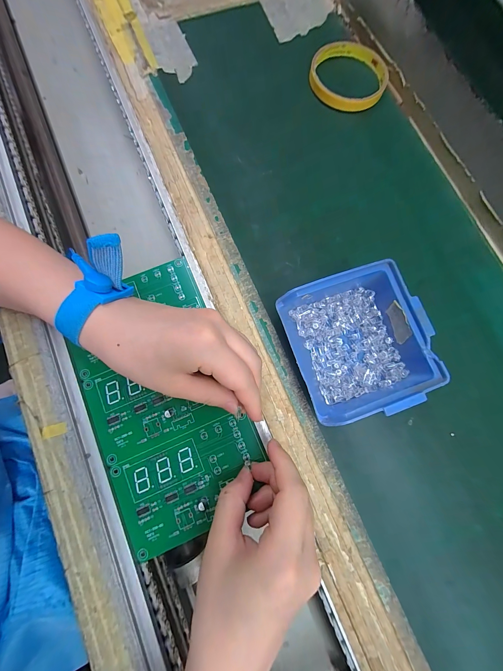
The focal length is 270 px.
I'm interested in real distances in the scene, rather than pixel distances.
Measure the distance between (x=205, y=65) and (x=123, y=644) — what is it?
533 mm

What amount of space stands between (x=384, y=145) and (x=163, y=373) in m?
0.315

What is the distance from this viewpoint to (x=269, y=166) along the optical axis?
0.271 meters

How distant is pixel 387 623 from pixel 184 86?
0.519m

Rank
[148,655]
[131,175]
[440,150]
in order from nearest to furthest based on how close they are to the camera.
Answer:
[148,655] → [440,150] → [131,175]

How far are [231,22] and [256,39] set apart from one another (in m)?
0.038

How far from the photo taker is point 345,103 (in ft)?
0.915

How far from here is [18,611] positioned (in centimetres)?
26.0

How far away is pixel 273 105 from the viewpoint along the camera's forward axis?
0.945 feet

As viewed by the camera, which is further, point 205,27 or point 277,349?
point 205,27

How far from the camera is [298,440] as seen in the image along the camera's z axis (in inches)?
8.66

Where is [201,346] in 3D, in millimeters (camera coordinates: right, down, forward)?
(-30, 7, 159)

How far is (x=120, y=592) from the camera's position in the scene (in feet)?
0.648

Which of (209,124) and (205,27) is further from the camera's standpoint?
(205,27)

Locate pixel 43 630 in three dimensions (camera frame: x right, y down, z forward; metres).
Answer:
(-0.217, 0.308, 0.279)

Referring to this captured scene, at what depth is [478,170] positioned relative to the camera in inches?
9.76

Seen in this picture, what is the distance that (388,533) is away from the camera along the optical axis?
20.9 centimetres

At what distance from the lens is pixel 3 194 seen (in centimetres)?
25.8

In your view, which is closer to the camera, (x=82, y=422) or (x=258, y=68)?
(x=82, y=422)

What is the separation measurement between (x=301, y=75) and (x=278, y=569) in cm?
44.2

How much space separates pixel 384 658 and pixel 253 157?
1.423ft

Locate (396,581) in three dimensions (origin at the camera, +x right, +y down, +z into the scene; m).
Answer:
(0.109, 0.185, 0.201)

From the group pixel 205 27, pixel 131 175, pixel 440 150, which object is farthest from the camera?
pixel 131 175
